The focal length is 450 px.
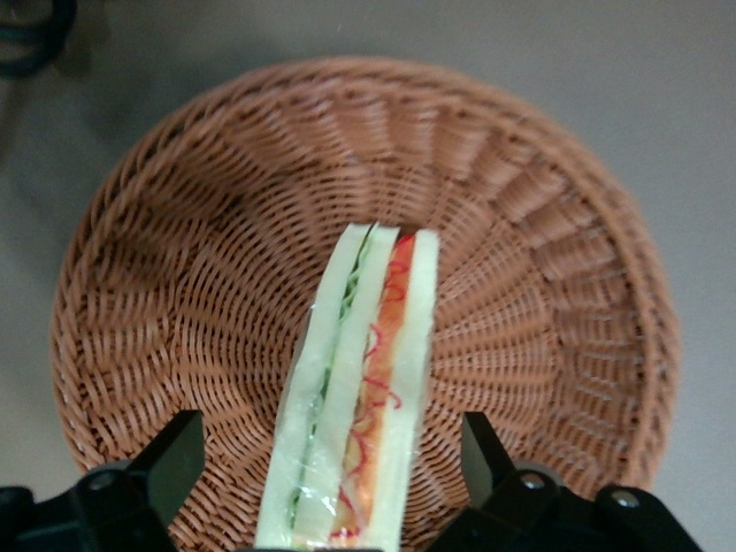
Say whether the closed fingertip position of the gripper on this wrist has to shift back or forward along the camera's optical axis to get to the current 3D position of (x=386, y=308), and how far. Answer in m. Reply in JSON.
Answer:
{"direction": "forward", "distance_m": 0.027}

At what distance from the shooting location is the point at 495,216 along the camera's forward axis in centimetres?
23.1

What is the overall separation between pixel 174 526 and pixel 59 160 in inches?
8.31

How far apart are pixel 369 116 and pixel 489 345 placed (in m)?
0.135

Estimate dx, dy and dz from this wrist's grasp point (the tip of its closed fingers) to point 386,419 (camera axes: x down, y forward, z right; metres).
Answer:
(-0.002, 0.000, 0.018)

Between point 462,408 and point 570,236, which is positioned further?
point 462,408

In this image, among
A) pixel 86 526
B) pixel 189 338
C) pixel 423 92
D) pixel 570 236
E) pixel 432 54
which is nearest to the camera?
pixel 86 526

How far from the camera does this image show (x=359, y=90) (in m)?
0.187

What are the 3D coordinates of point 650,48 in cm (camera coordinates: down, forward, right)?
(-11.9, 22.5, 14.2)

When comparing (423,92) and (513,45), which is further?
(513,45)

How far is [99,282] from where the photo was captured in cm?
21.1

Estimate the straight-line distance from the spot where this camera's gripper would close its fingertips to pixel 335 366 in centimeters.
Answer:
2.2

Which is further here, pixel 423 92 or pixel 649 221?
pixel 649 221

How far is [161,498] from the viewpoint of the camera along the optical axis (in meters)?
0.123

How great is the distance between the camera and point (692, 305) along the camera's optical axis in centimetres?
24.5

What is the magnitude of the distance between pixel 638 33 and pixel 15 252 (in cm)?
36.2

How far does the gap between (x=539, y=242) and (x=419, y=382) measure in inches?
4.02

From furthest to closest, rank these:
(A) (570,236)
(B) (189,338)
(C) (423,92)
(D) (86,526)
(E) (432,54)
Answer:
(B) (189,338) > (E) (432,54) > (A) (570,236) > (C) (423,92) > (D) (86,526)

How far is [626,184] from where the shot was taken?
236 millimetres

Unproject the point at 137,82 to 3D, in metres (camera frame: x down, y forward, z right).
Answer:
(-0.108, 0.240, -0.127)

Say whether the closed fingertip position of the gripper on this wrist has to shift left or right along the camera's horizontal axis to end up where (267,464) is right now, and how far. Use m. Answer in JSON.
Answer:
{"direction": "left", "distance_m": 0.049}

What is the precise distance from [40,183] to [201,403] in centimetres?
15.5

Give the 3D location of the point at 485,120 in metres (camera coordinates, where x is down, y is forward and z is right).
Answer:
(-0.068, 0.188, 0.048)

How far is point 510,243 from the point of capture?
0.769ft

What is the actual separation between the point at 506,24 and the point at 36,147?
264 mm

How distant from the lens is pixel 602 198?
7.44 inches

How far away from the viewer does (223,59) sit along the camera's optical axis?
236mm
